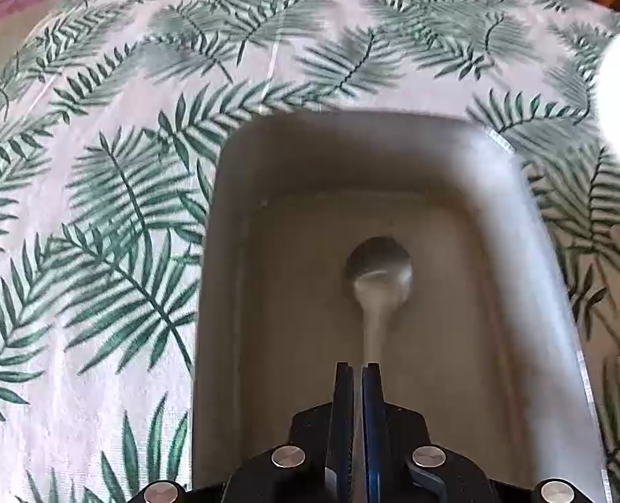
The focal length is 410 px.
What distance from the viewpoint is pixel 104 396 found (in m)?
0.155

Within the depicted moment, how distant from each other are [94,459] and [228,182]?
12.9 centimetres

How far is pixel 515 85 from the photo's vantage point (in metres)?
0.276

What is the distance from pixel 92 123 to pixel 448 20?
0.320 m

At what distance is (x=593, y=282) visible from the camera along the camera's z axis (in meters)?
0.182

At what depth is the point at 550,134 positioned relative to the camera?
24.6 cm

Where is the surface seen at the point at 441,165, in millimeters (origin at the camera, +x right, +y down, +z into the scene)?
(61, -41, 183)

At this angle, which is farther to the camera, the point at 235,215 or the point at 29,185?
the point at 29,185

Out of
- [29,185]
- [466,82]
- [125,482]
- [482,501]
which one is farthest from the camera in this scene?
[466,82]

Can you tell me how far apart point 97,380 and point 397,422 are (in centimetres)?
13.6

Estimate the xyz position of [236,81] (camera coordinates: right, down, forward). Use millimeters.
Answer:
(-53, -119, 268)

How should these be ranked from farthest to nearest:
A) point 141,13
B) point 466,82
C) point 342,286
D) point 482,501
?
point 141,13 → point 466,82 → point 342,286 → point 482,501

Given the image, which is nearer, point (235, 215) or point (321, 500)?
point (321, 500)

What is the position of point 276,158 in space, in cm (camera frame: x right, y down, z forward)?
(-1.5, -4.0, 17.6)

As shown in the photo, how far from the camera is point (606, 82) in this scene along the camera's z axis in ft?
0.306

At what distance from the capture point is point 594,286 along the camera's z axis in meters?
0.181

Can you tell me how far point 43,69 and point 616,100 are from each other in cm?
42.7

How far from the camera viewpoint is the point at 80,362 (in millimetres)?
163

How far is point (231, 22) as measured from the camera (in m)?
0.320

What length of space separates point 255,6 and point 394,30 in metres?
0.133

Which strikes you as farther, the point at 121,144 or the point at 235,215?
the point at 121,144

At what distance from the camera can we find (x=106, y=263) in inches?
7.49
